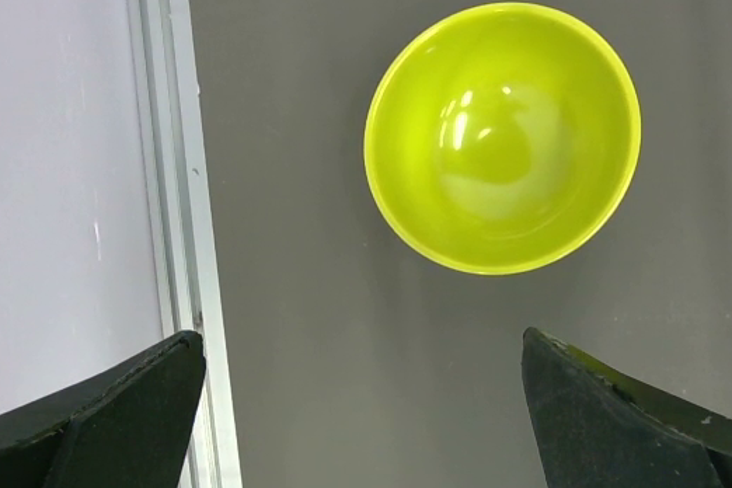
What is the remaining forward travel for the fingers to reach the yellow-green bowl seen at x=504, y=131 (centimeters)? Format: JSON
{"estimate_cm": 13.5}
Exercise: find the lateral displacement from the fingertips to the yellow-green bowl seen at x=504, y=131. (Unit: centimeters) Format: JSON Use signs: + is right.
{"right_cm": 6.7}
